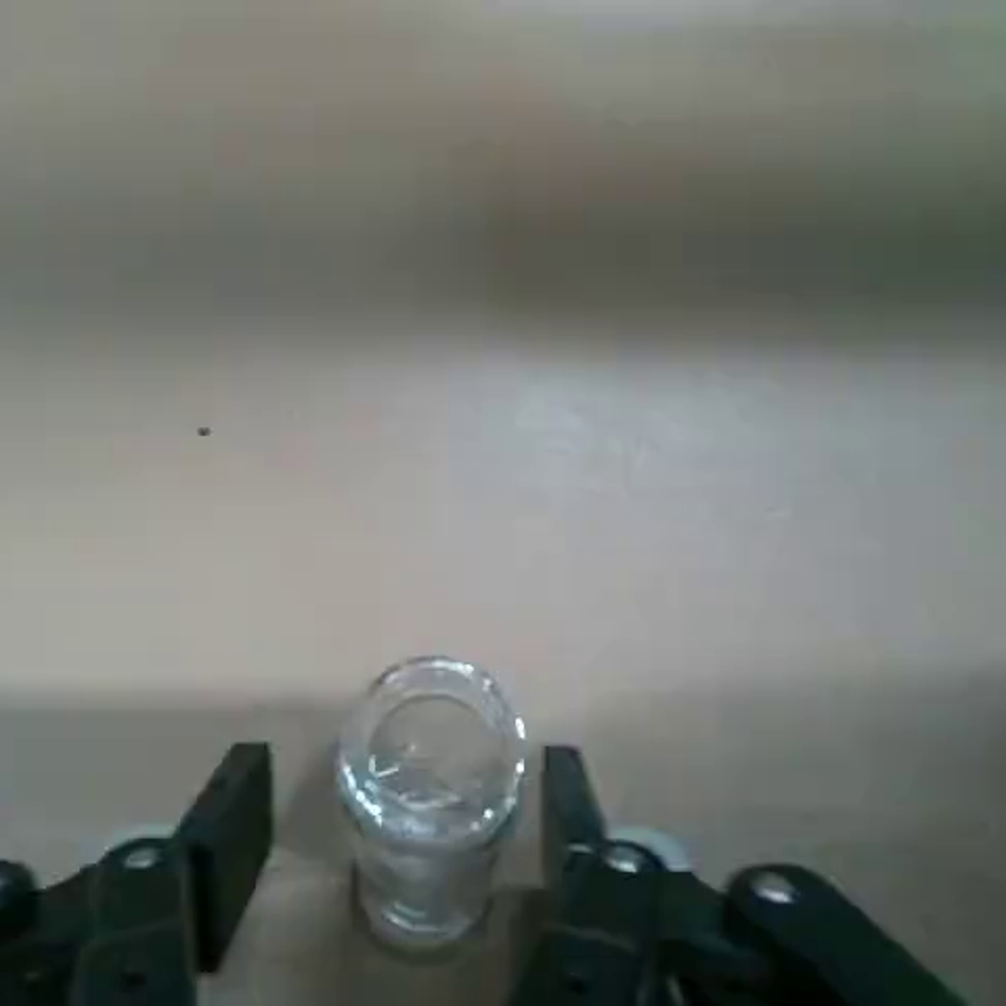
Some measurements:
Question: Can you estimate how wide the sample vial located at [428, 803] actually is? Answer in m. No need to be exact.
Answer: About 0.03 m

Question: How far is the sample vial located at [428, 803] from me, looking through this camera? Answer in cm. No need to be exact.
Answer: About 12 cm

